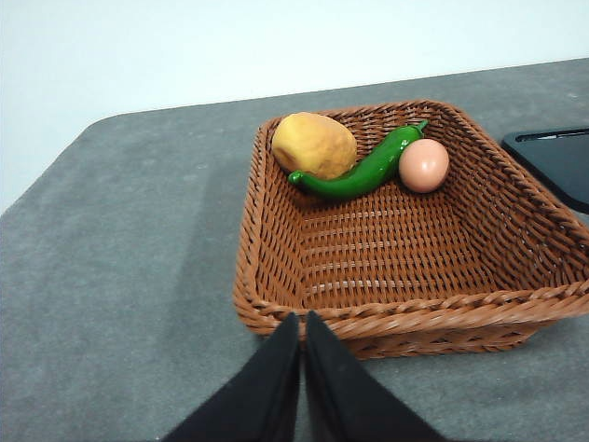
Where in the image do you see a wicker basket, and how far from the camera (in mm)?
(388, 319), 195 mm

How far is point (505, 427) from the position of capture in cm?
20.9

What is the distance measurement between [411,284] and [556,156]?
259 millimetres

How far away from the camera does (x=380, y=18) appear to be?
0.660 m

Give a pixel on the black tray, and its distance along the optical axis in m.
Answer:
(557, 161), 0.419 m

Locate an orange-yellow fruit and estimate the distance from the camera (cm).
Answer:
[314, 145], 34.9 cm

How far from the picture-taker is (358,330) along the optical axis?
195 millimetres

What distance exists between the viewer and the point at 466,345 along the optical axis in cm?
23.8

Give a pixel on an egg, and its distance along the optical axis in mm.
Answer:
[425, 165], 358 mm

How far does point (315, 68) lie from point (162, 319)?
20.60 inches

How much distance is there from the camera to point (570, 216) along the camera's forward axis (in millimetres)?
241

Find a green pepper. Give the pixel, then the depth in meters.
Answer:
(366, 169), 0.380 meters

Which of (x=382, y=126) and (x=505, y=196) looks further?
(x=382, y=126)

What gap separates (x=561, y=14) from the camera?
2.228 feet

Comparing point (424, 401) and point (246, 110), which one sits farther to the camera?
point (246, 110)

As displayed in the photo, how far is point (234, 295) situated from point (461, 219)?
205 mm

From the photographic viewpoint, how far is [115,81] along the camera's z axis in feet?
2.225

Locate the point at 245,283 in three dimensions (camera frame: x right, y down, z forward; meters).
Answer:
(-0.026, 0.033, 0.225)

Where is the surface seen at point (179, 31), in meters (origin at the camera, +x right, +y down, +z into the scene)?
(-0.174, -0.287, 0.647)

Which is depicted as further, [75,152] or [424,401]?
[75,152]

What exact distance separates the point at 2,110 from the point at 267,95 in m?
0.423

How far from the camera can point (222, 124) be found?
0.624 meters
